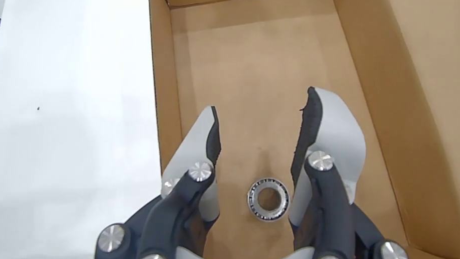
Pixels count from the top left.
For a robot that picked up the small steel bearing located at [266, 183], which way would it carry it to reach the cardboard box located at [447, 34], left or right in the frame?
right

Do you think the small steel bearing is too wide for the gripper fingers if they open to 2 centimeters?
yes

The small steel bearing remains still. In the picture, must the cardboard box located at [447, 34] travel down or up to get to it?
down

